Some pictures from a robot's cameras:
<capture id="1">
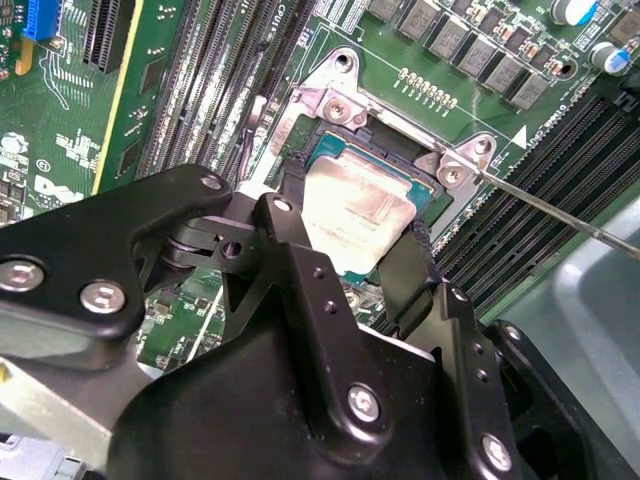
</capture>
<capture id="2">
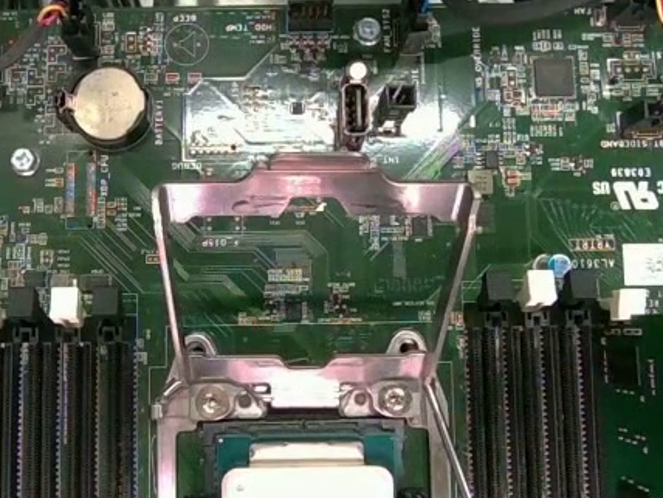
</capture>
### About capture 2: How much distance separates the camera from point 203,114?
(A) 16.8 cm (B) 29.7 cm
A

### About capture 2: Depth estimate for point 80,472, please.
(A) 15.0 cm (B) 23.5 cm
A

